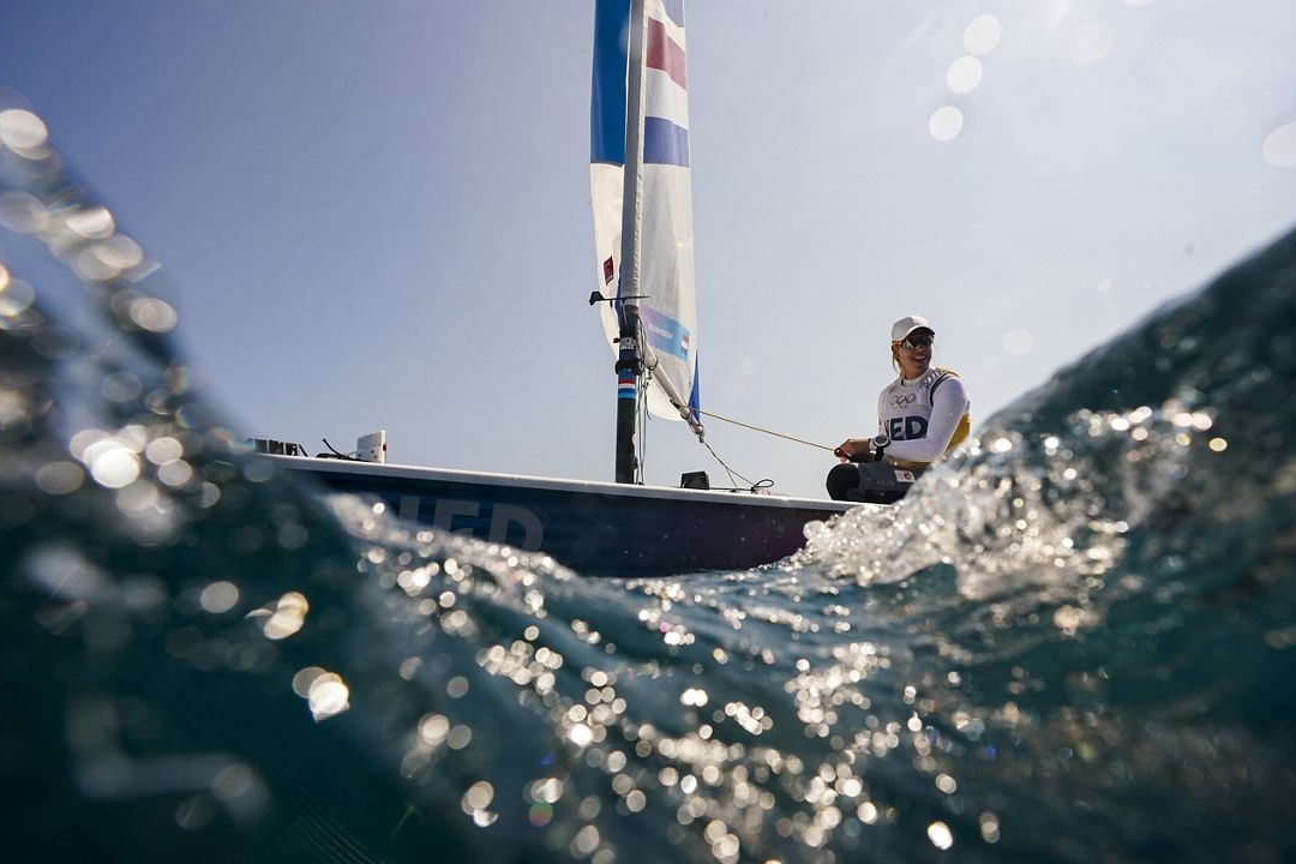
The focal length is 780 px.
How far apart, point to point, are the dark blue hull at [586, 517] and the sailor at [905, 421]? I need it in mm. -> They're about 1953 mm apart.
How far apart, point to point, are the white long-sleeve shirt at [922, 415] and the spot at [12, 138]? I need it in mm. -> They're about 3910 mm apart.
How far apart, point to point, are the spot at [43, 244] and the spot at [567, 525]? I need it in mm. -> They're about 2394 mm apart.
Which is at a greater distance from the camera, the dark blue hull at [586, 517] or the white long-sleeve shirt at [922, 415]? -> My answer is the white long-sleeve shirt.
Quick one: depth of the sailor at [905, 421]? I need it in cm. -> Approximately 438.1 cm.
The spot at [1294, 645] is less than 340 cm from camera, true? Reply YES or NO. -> YES.
